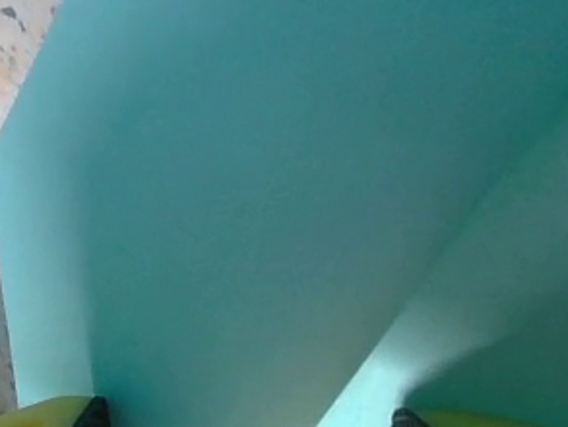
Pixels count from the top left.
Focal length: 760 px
camera depth of the spot at (80, 389) ... 0.099 m
camera-to-paper at (404, 28) distance ... 0.065 m
depth at the spot at (202, 4) ... 0.071 m
distance from the paper at (404, 28) to the spot at (64, 272) ... 0.051 m
